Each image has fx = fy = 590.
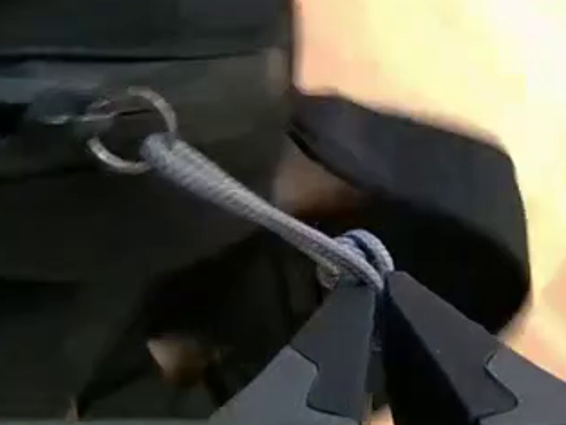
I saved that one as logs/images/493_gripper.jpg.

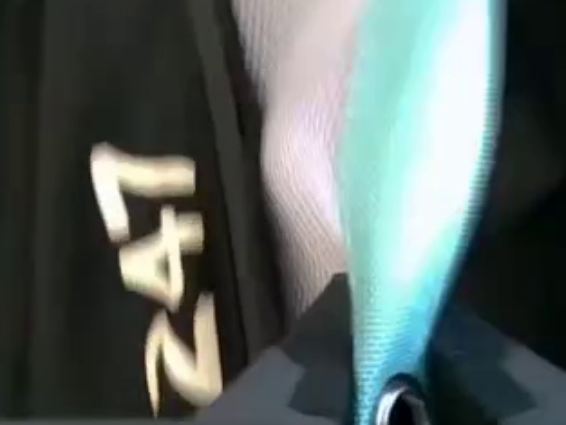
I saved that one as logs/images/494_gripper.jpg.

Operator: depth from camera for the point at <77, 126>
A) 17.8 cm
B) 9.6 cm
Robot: A
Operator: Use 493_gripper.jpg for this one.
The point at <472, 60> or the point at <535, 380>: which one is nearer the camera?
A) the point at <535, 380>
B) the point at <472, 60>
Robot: A
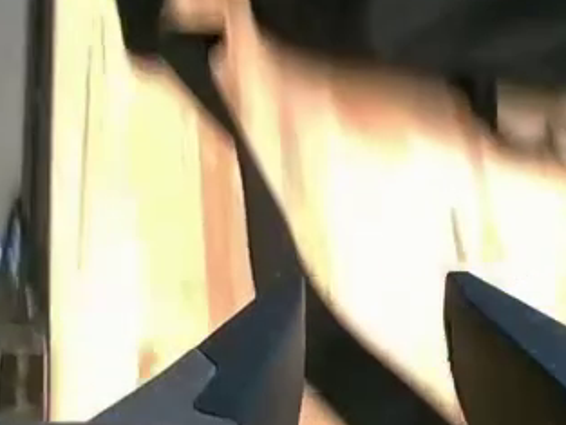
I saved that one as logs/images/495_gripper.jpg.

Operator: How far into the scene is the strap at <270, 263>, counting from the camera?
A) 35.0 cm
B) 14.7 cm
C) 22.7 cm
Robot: A
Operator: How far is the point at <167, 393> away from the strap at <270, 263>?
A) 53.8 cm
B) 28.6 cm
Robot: B
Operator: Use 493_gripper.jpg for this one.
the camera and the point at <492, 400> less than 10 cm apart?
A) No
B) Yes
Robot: B
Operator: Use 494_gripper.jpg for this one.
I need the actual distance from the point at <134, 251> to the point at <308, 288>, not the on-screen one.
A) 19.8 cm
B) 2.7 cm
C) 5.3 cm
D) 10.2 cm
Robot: C
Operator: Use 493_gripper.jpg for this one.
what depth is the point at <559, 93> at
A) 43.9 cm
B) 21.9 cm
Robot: B
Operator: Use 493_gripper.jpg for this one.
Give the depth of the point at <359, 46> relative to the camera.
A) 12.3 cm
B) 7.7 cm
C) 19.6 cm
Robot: C
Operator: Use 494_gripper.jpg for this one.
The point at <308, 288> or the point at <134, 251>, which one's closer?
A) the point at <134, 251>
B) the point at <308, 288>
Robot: B
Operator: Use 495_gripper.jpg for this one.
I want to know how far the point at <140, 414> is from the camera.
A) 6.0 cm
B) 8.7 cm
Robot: A
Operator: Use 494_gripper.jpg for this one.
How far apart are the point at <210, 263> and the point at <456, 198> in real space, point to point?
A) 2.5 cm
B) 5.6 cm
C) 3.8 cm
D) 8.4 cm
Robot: D
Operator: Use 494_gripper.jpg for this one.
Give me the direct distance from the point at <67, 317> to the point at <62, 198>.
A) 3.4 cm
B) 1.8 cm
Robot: A
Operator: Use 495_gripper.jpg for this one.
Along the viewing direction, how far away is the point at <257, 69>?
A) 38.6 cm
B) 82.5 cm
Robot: A
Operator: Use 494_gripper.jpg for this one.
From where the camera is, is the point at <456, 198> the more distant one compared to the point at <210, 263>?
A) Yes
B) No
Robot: B
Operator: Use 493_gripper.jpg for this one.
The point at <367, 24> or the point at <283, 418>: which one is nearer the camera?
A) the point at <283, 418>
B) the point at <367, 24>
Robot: A
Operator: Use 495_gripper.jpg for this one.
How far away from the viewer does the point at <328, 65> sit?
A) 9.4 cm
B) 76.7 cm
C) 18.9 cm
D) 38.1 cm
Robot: D
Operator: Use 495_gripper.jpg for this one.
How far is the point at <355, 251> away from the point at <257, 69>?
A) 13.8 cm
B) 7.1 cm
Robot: A
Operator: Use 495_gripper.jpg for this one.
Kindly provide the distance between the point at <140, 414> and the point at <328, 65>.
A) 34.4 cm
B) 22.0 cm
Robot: A
